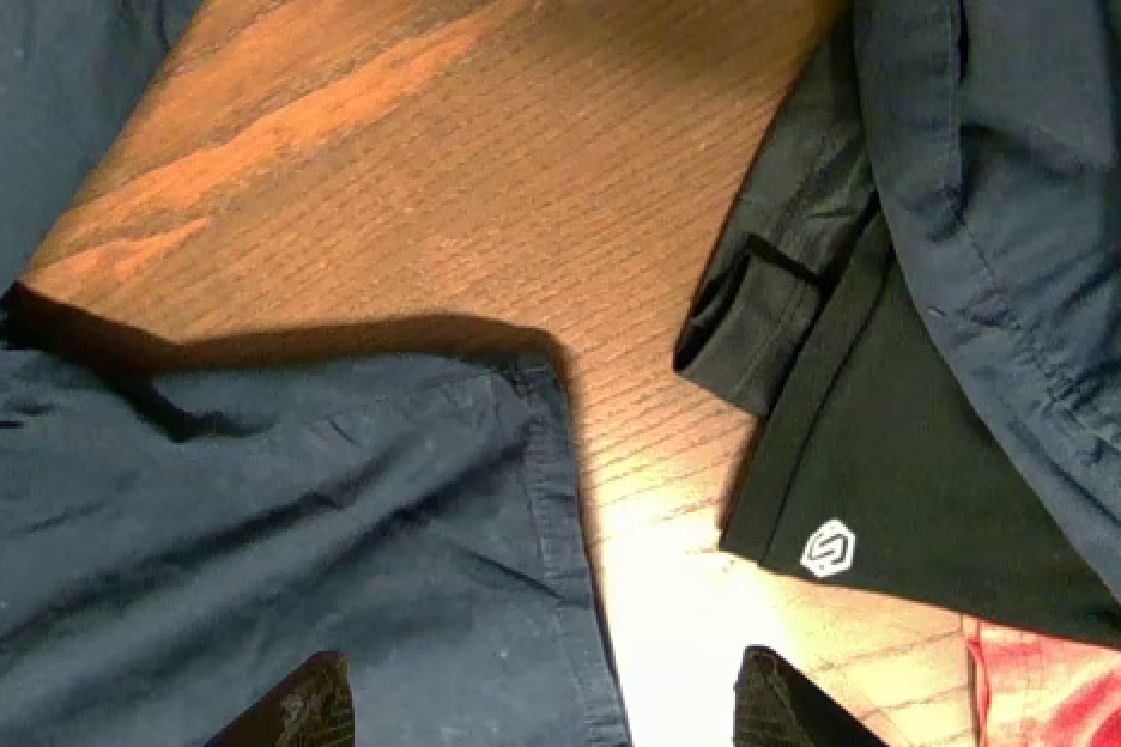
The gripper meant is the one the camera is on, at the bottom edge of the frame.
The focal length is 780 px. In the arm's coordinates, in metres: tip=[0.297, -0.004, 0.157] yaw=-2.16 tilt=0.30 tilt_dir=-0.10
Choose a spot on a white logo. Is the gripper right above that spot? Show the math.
White logo: at (829, 549)
Going straight down, the gripper lands at: (613, 449)
Gap right in the image ~ 0.069 m
Gap up in the image ~ -0.028 m
Image right, in the arm's axes = (cos(yaw), sin(yaw)) = (cos(-2.16), sin(-2.16)) = (-0.556, -0.831)
Image up, in the arm's axes = (-sin(yaw), cos(yaw)) = (0.831, -0.556)
Move = gap right * image right + gap up * image up = 0.069 * (-0.556, -0.831) + (-0.028) * (0.831, -0.556) = (-0.062, -0.042) m
Target = tip + move = (0.297, -0.004) + (-0.062, -0.042) = (0.235, -0.046) m
Length of the move = sqrt((-0.062)**2 + (-0.042)**2) = 0.075 m
Lined up (within 0.02 m)? 0.075 >= 0.02, so no
